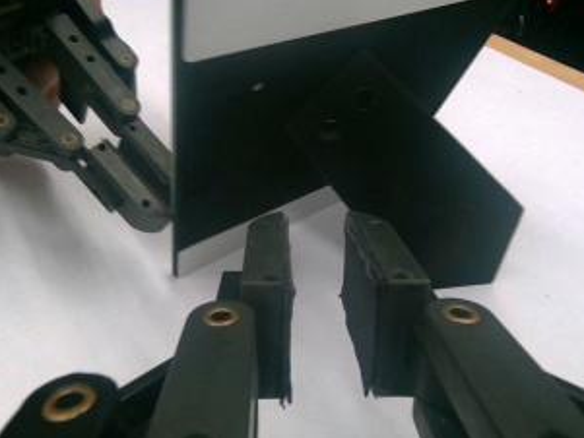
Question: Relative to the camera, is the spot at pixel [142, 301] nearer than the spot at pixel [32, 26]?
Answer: No.

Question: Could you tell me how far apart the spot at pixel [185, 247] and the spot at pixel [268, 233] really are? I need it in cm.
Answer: Around 10.3 cm, point to point.

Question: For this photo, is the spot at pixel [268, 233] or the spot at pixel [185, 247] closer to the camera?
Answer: Should be the spot at pixel [268, 233].

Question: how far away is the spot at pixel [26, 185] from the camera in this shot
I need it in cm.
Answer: It's 24.1 cm away.

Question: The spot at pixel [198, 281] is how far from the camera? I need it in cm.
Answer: Maybe 20.7 cm.

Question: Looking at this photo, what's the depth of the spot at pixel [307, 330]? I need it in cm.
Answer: Looks like 19.5 cm.

